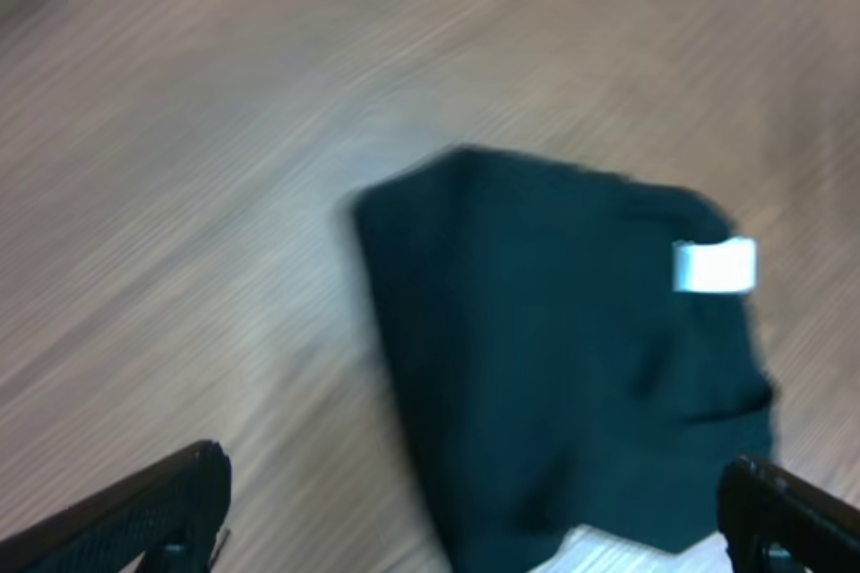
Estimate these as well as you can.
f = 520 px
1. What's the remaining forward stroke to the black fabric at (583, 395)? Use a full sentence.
Counting only the direction the gripper points, the black fabric at (583, 395) is ahead of the jaw tips by 7.2 inches.
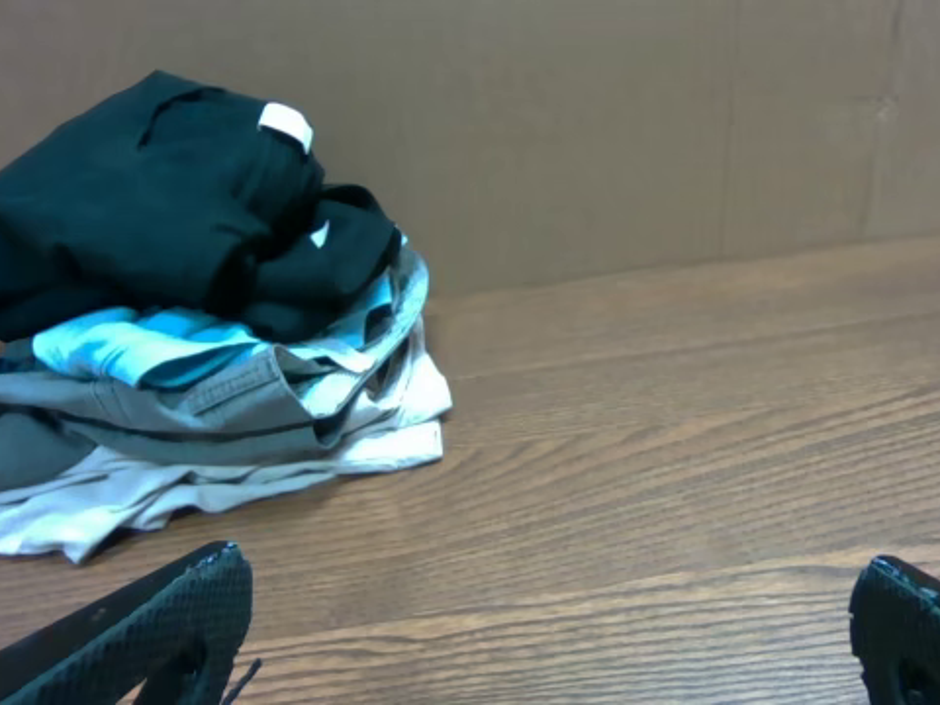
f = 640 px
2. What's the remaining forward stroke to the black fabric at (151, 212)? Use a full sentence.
Counting only the direction the gripper points, the black fabric at (151, 212) is ahead of the jaw tips by 9.9 inches.
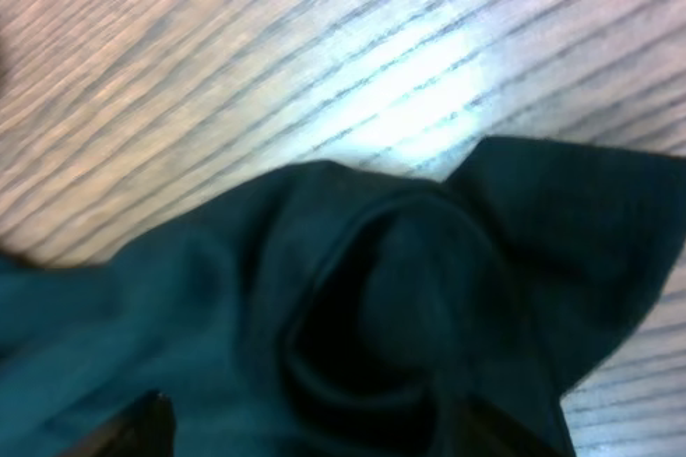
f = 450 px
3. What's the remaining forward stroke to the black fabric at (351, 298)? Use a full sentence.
Counting only the direction the gripper points, the black fabric at (351, 298) is ahead of the jaw tips by 2.4 inches.
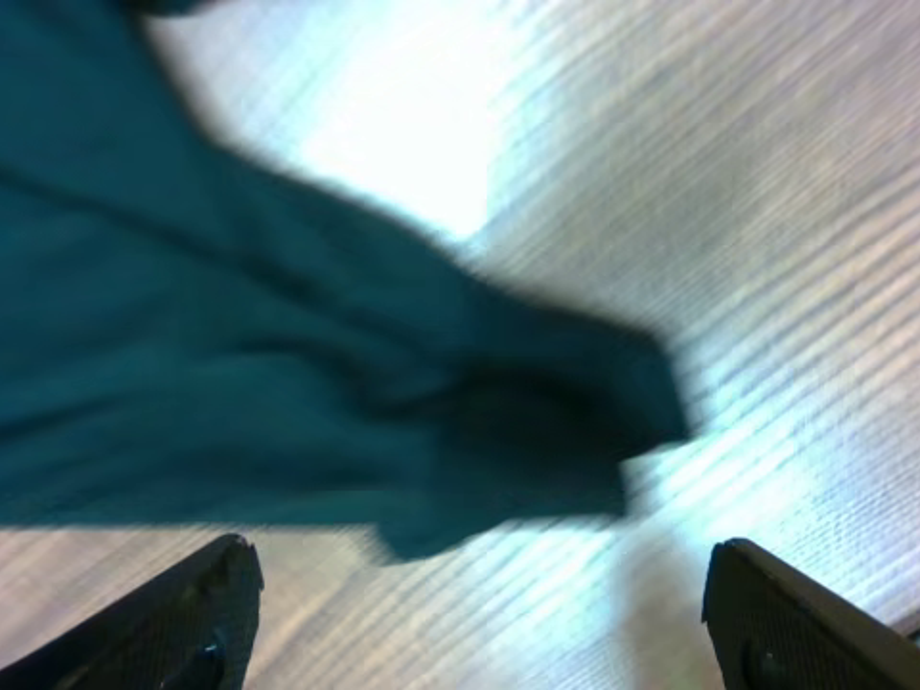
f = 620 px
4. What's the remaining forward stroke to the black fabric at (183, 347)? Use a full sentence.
Counting only the direction the gripper points, the black fabric at (183, 347) is ahead of the jaw tips by 7.4 inches.
